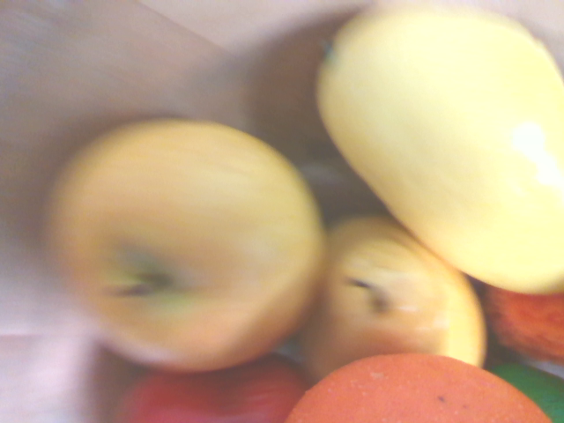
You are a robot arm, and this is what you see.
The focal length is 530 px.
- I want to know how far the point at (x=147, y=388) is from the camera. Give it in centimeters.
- Around 19.7 centimeters.
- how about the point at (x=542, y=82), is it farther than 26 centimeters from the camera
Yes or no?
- No
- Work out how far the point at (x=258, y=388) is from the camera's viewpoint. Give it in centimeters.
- Maybe 19.1 centimeters.
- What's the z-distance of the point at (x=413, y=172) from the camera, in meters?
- It's roughly 0.165 meters from the lens.
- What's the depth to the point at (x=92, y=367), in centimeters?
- Around 21.4 centimeters.
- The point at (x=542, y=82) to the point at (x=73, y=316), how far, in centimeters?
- Best guess: 18.2 centimeters.
